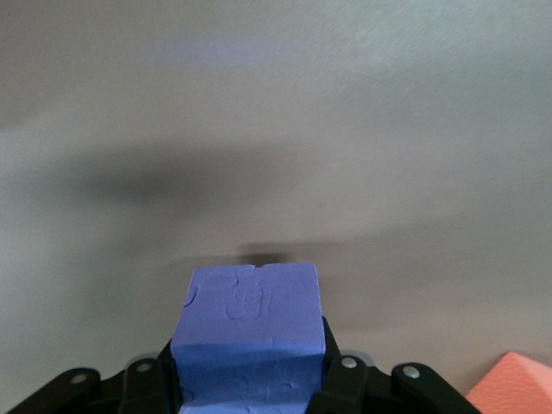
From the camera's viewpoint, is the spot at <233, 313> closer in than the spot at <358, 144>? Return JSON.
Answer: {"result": true}
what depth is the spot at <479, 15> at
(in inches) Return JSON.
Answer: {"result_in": 6.1}
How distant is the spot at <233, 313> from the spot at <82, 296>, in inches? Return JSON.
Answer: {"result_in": 5.4}
